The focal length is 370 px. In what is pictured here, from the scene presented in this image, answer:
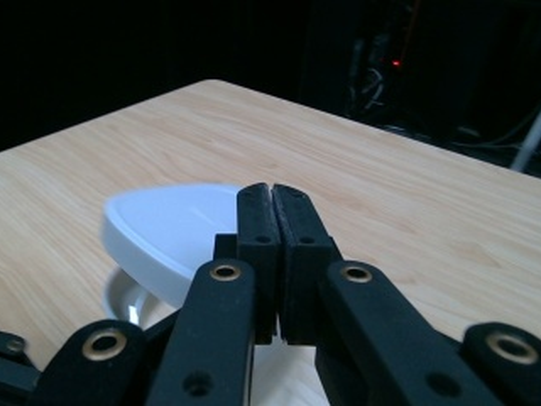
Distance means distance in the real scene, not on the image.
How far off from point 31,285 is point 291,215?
275 millimetres

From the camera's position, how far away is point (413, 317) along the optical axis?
61 mm

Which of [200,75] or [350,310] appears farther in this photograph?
[200,75]

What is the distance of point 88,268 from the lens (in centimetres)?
29.2

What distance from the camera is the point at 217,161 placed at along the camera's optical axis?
433 millimetres

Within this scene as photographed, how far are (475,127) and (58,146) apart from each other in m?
1.99

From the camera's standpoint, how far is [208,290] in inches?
2.62

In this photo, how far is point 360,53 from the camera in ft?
6.53

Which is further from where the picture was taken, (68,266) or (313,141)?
(313,141)

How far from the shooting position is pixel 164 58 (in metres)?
1.14

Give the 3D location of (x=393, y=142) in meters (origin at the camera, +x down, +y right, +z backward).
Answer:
(-0.078, 0.157, -0.488)

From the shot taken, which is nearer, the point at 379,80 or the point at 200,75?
the point at 200,75

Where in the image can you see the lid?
(171, 225)

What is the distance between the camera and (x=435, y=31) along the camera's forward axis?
5.366 feet

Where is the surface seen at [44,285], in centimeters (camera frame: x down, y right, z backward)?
(6.5, -17.9, -27.6)

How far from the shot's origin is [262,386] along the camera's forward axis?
227 mm

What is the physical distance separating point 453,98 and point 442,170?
1.45 metres

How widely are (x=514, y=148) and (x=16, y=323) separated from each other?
210.2cm
